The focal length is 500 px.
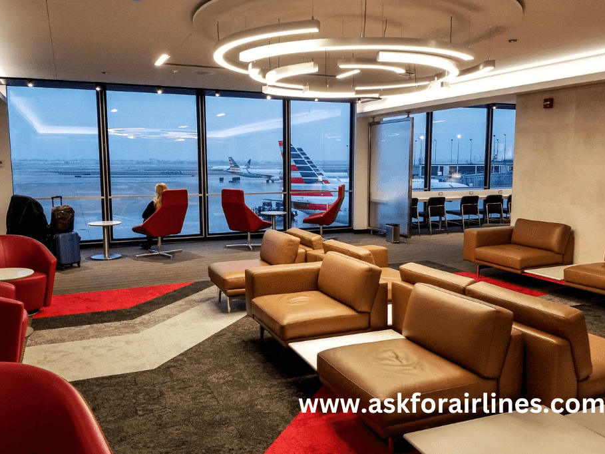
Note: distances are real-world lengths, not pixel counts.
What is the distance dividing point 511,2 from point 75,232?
6420 millimetres

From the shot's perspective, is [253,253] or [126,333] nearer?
[126,333]

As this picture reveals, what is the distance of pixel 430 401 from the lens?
2516 mm

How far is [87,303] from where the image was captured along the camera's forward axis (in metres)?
5.58

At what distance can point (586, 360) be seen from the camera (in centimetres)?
262

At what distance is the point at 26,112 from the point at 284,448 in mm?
8784

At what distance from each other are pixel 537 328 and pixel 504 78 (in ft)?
20.6

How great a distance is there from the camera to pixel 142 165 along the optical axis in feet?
32.9

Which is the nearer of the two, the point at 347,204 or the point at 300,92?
the point at 300,92

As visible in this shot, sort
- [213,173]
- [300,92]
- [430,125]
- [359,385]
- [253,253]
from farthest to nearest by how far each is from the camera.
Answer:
[430,125], [213,173], [253,253], [300,92], [359,385]

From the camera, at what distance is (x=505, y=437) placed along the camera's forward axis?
2.25 metres

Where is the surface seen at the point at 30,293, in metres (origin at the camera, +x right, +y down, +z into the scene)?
(-2.70, 0.66, 4.92)

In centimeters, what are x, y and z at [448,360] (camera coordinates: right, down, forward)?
(83, 76, 284)

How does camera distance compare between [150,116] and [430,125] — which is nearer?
[150,116]

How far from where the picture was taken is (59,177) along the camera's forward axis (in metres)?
9.48

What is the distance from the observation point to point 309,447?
8.95 feet

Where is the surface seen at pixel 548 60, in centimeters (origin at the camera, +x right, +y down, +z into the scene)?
(346, -234, 703)

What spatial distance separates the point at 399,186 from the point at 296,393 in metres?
7.55

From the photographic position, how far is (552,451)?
2115 mm

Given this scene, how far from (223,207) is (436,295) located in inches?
256

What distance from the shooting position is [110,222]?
8129mm

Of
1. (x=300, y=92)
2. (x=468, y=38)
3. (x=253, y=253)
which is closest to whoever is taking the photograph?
(x=468, y=38)

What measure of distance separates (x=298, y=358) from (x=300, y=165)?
24.9 feet
